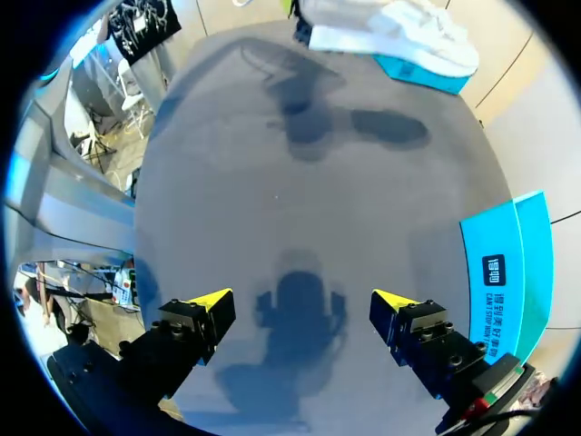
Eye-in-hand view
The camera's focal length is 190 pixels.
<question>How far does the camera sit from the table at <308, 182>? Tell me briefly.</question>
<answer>Around 0.295 m.</answer>
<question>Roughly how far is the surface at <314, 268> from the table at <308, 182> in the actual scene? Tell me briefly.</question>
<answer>Close to 0.132 m.</answer>
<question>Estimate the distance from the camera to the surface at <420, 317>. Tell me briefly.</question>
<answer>It's 0.068 m away.</answer>
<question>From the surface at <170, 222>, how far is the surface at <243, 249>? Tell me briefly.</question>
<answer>~0.151 m</answer>
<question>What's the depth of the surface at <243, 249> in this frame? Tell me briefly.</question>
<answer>The depth is 0.271 m.</answer>
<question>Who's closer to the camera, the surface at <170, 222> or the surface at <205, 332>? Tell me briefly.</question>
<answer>The surface at <205, 332> sits closer.</answer>
